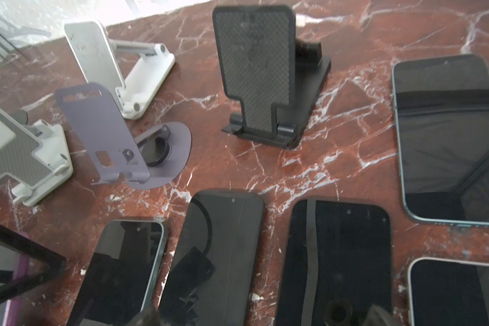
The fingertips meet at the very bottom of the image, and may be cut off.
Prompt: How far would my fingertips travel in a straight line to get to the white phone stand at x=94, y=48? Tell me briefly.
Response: Something like 30.6 centimeters.

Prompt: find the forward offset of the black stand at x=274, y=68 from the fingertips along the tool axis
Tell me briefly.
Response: 13.6 centimeters along the approach axis.

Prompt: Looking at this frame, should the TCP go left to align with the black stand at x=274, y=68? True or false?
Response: False

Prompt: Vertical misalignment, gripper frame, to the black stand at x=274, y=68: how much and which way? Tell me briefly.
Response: Just 7.7 centimeters up.

